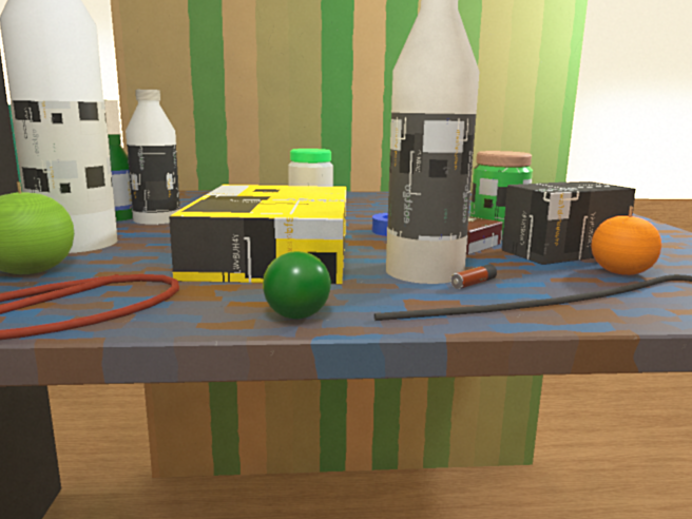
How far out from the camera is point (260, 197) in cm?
56.7

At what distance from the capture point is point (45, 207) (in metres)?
0.478

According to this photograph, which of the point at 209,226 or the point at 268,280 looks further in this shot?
the point at 209,226

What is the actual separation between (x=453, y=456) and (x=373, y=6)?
978 millimetres

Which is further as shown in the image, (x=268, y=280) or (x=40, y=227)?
(x=40, y=227)

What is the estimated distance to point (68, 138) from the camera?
541 millimetres

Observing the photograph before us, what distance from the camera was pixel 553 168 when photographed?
1079 mm

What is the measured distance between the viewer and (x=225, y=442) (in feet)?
3.930

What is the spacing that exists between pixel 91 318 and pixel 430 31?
34.7 centimetres

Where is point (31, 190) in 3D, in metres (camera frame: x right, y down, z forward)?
(-0.324, -0.071, 0.553)

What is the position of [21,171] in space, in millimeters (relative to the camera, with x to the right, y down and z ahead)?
(-335, -91, 555)

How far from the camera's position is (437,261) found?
482mm

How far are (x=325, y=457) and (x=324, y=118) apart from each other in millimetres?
746

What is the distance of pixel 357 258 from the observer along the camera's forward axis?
22.19 inches

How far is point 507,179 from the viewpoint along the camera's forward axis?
0.639m

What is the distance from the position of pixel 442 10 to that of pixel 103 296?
0.367 metres

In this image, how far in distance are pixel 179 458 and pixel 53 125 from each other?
0.885 m

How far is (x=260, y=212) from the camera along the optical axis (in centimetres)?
48.7

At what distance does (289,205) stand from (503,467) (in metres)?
1.002

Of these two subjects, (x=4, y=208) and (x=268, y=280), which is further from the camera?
(x=4, y=208)

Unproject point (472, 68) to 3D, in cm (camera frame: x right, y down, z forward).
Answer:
(10.6, -16.1, 44.8)
